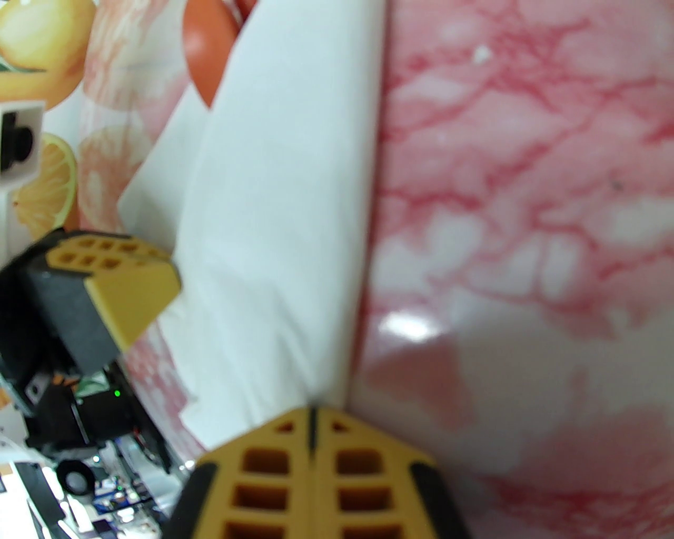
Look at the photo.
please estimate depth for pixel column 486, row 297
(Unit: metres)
About 0.057 metres.

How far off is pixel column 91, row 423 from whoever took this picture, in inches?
Looks like 11.5 inches.

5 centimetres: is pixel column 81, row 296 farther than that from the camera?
yes

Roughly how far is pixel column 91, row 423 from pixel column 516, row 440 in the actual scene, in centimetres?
Looks like 40.7 centimetres.

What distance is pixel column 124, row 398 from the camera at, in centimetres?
33.1 centimetres or so.

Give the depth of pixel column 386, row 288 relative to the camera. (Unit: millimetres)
It's about 72 millimetres away.

